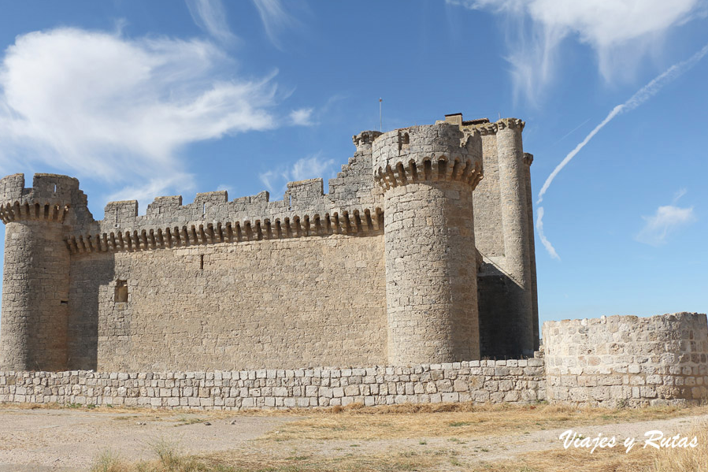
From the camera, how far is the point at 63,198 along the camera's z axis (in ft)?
68.4

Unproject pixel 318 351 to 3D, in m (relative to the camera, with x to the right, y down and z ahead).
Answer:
(-1.00, 3.27, 17.43)

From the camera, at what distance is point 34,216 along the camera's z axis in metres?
20.5

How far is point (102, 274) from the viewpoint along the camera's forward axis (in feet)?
67.8

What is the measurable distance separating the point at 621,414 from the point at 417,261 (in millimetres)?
5984

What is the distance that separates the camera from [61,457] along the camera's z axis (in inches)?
309

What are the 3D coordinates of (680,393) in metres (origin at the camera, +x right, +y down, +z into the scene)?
(5.46, 2.63, 10.48)

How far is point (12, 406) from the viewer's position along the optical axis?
607 inches

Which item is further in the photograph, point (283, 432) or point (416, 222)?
point (416, 222)

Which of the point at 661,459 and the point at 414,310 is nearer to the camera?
the point at 661,459

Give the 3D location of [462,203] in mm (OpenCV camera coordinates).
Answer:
(2706, -803, 15557)

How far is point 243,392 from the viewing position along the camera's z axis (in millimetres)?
13480

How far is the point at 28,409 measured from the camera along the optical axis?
1474cm

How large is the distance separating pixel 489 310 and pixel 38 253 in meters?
15.2

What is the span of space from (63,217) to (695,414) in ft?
63.3

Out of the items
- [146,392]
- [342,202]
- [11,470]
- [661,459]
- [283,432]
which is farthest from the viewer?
[342,202]

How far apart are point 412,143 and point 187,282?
8.70 m

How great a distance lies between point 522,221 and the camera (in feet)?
71.0

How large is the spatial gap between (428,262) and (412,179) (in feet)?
7.13

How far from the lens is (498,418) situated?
1054cm

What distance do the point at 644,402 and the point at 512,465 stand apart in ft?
15.6

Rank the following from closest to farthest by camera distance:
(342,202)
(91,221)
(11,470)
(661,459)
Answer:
(661,459) → (11,470) → (342,202) → (91,221)
